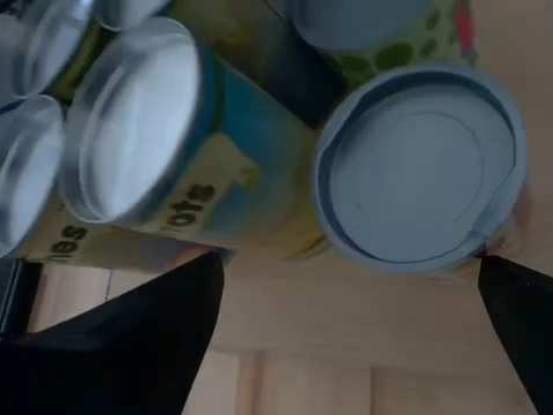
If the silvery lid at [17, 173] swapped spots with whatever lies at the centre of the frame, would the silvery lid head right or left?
right
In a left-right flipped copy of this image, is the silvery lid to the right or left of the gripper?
right
